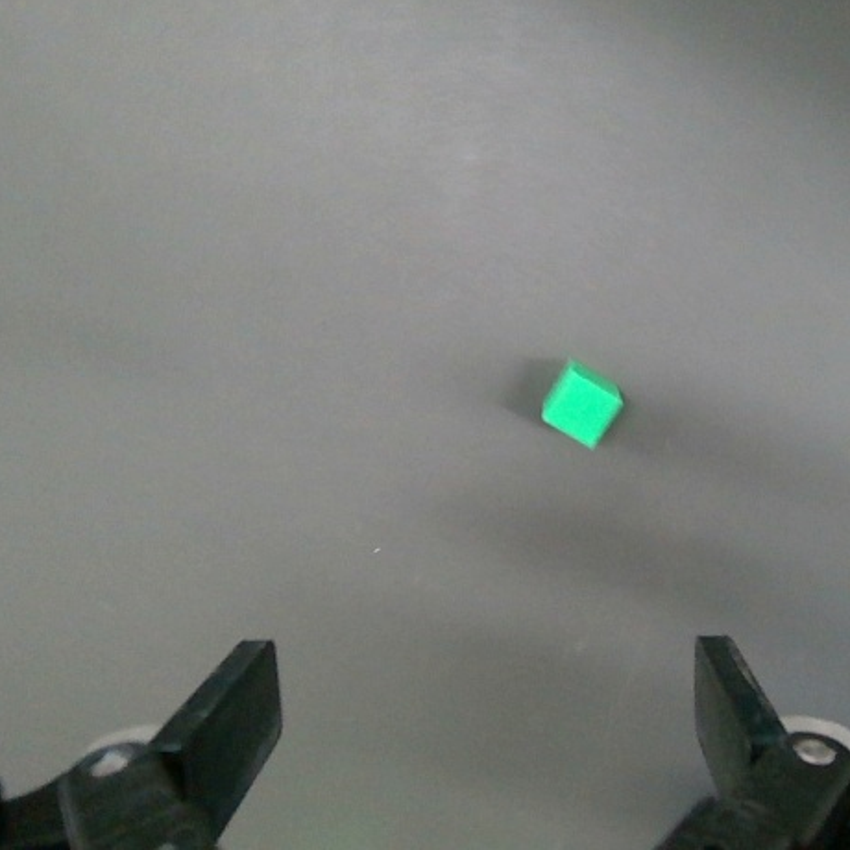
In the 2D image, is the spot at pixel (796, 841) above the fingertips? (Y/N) N
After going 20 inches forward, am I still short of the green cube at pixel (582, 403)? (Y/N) N
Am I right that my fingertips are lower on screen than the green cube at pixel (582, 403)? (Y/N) Y
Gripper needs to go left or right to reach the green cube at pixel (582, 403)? Right
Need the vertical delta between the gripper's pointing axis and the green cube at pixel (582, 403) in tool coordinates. 1.7 inches up
